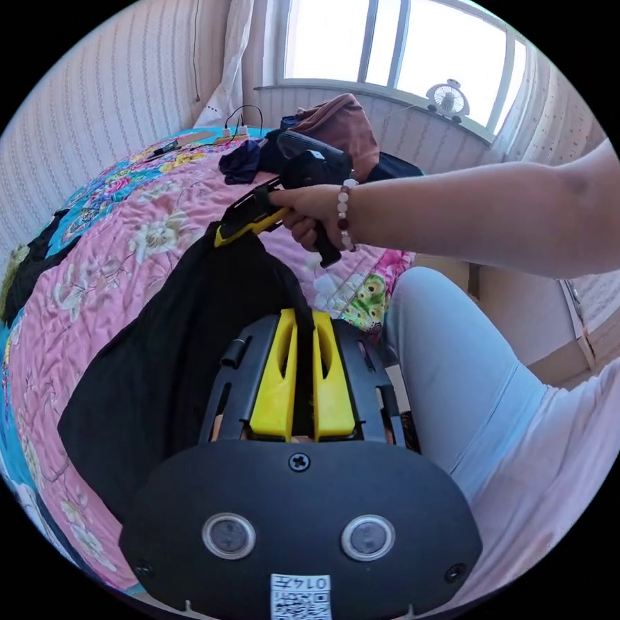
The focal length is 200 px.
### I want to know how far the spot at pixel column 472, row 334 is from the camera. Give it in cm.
23 cm

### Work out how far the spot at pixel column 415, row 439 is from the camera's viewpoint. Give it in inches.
10 in

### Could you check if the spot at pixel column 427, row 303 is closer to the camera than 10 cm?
no

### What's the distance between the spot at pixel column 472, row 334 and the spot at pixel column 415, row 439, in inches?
7 in

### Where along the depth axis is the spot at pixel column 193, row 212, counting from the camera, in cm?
38 cm

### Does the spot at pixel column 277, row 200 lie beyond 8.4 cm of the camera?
yes

